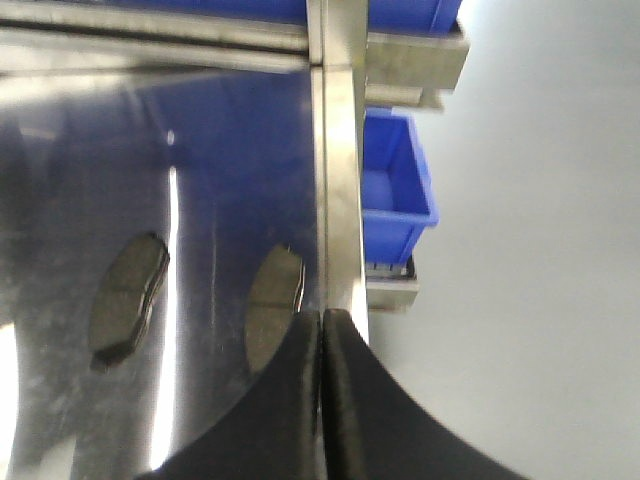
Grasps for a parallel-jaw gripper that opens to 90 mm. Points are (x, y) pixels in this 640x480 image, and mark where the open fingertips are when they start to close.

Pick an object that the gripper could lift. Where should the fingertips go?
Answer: [[90, 289], [168, 295]]

